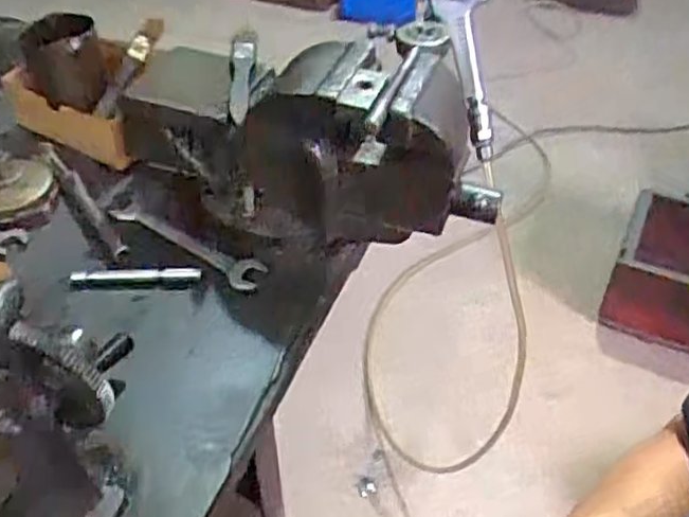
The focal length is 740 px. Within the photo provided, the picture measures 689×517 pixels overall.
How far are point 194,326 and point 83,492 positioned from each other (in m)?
0.163

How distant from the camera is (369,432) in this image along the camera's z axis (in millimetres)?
1219

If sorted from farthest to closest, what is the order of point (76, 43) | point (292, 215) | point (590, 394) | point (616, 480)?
point (590, 394)
point (76, 43)
point (292, 215)
point (616, 480)

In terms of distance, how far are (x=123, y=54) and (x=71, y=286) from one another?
0.960 feet

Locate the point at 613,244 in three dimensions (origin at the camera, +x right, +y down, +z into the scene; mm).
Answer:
(662, -35, 1834)

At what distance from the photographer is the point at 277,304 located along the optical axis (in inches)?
24.42

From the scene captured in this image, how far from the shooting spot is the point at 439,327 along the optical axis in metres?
1.546

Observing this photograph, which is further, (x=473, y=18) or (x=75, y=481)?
(x=473, y=18)

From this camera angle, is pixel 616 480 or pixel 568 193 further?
pixel 568 193

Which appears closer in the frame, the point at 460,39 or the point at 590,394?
the point at 460,39

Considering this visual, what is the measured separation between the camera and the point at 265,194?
647mm

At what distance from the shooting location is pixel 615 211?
182.9 centimetres

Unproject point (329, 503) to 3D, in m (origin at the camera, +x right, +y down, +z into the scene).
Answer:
(-0.023, 0.372, 1.116)

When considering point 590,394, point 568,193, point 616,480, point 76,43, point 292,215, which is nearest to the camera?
point 616,480

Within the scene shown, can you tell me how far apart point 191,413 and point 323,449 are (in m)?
0.706

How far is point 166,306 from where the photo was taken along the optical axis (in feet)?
1.955

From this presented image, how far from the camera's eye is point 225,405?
53.3 cm

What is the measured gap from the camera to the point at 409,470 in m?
1.170

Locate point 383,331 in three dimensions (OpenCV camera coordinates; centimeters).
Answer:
(7.5, 14.0, 142.3)

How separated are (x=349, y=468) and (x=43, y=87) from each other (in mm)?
726

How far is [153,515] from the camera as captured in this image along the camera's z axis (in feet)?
1.519

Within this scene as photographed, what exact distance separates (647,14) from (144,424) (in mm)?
2271

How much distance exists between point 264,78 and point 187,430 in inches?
12.41
